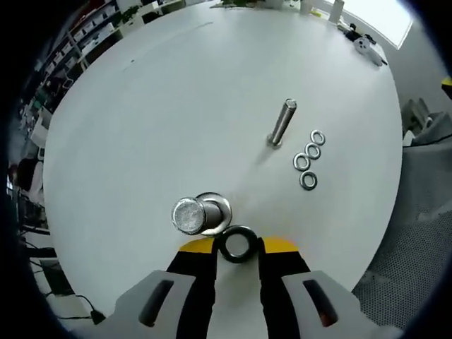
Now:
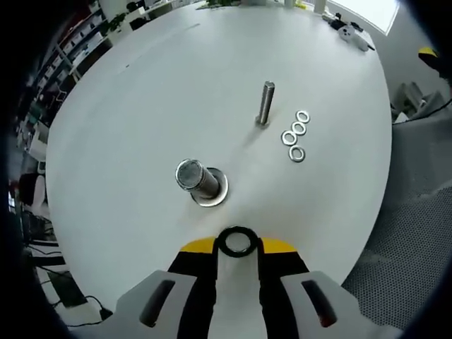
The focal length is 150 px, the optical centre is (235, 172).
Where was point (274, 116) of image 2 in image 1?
[287, 136]
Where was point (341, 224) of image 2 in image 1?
[344, 254]
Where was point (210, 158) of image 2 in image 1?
[215, 179]
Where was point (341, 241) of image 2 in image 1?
[342, 270]
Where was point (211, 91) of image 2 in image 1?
[219, 99]
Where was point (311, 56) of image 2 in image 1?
[326, 68]
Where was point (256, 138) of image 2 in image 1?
[267, 159]
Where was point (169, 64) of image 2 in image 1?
[174, 64]
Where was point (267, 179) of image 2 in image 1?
[274, 207]
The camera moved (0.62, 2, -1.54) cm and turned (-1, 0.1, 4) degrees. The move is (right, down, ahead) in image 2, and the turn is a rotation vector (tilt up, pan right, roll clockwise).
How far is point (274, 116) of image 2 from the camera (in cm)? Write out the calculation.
Match in image 1: (287, 136)
Lens distortion: small
Corrected for the turn = (287, 136) rotated by (1, -0.1, -4) degrees = (284, 130)
Shift in y = 130 - 116 = 14 px
Pixels from centre = 130 - 172 = -42 px
Depth = (focal length * move down - pixels from centre * move ahead) / shift = (150 * 2 - (-42) * (-1.54)) / 14 = (300 - 64.68) / 14 = 235.32 / 14 = 16.8 cm
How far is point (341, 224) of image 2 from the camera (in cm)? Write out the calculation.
Match in image 1: (344, 254)
Lens distortion: too large to triangulate
Depth ~ 12.9 cm
